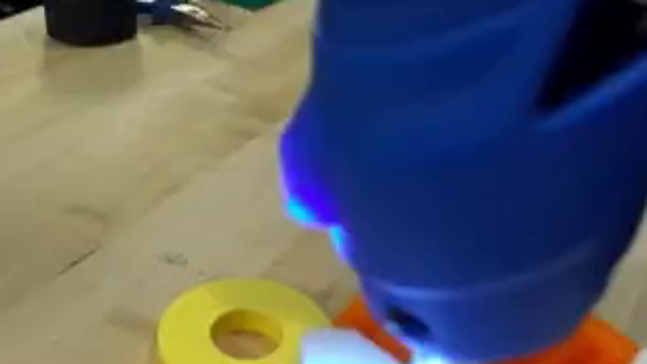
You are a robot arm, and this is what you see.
camera distance: pixel column 538, row 158 less than pixel column 1, row 192? (Y/N)
Y.
Could you estimate how far pixel column 633, row 301 is from the camera?
45.8cm.
Pixel column 55, row 352 nearer to the lens than pixel column 64, row 57? (Y/N)
Y.
What's the z-distance of pixel column 498, row 99 from the camera?
9.7cm.
How much distance lies between pixel column 538, row 158 and pixel column 243, row 188, point to point?
43.3cm.
Pixel column 243, row 188 is how far from the camera?
52.5cm.
